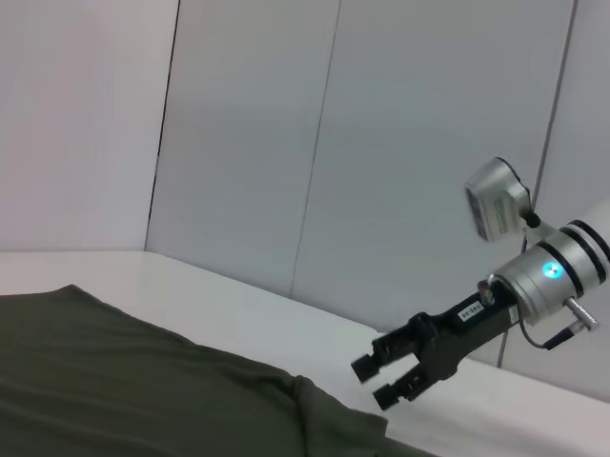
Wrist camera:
Roughly how much farther back than the spot at (383,189) is the spot at (153,255)? 0.261 metres.
How much extra depth does the spot at (249,109) have over the spot at (511,275)? 0.570 metres.
Report the depth value at the spot at (600,168). 0.767 metres.
So how far away from us is the spot at (225,376) in this picture? 0.614 metres.
Depth reading at the spot at (227,161)? 1.119 metres.
What's the spatial distance between the spot at (249,109) and the spot at (227,161)? 0.107 metres.
For the log: distance between the spot at (383,189) and the spot at (225,376)? 0.446 metres.
